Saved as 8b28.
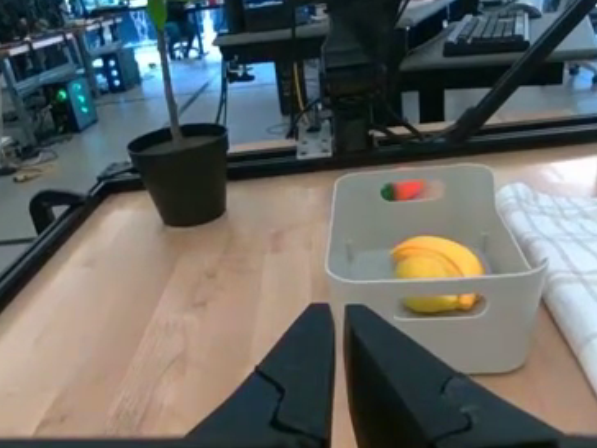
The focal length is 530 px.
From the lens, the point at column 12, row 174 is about 370 centimeters away.
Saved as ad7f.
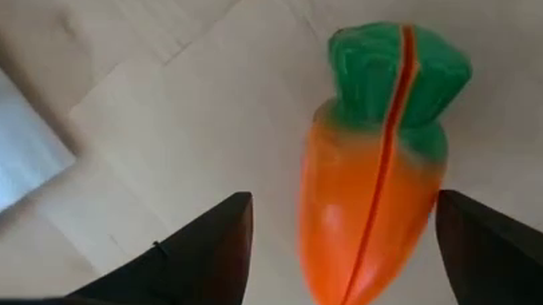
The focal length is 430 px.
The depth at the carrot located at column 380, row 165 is 10 centimeters.
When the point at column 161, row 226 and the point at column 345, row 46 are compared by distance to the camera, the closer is the point at column 345, row 46.
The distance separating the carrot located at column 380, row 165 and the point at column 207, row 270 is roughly 5 centimeters.
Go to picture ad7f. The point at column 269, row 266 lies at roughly 16 centimeters from the camera.
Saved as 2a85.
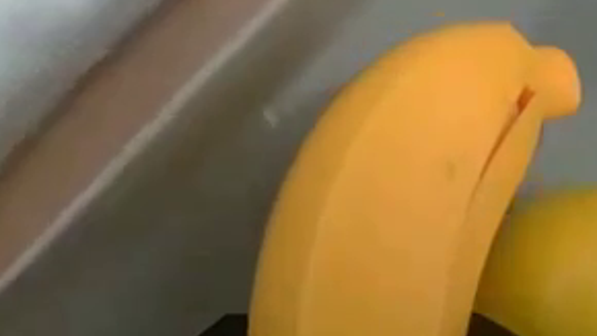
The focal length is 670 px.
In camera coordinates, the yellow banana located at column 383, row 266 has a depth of 8 centimeters.
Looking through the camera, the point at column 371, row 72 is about 9 centimeters away.
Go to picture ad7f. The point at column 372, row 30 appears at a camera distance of 10 centimeters.
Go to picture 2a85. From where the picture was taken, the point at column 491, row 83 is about 9 centimeters away.
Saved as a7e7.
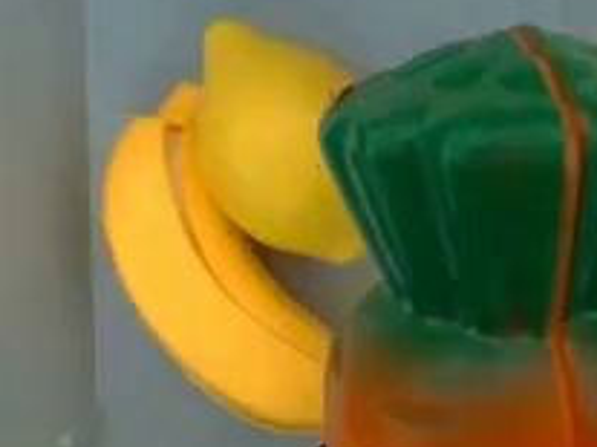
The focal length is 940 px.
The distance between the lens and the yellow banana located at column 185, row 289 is 21 centimeters.
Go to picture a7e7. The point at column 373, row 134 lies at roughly 7 centimeters from the camera.
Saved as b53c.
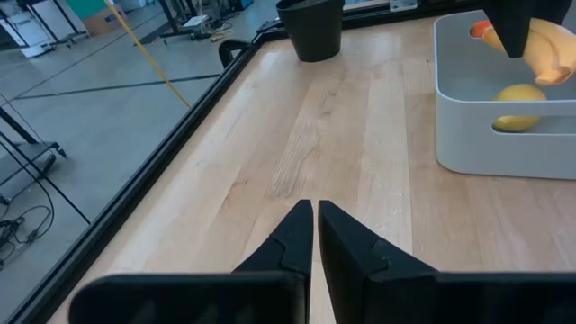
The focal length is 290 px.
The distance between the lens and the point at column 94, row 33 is 506 centimeters.
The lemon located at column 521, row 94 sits 27 centimeters from the camera.
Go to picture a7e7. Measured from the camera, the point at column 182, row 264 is 21 centimeters away.
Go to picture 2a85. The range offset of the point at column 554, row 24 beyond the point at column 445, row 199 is 6 centimeters.
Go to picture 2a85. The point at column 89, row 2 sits 12 centimeters from the camera.
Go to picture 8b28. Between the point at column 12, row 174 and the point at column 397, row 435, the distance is 417 centimeters.
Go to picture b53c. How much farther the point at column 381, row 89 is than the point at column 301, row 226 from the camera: 33 centimeters.
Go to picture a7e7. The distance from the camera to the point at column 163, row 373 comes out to 25 centimeters.
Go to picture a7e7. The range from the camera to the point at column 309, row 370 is 21 centimeters.
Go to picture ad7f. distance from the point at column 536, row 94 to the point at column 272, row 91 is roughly 7 centimeters
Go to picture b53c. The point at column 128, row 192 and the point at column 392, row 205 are 30 centimeters apart.
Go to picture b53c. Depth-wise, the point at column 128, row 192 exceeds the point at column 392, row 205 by 9 centimeters.
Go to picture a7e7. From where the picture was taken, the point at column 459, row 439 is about 7 centimeters away.
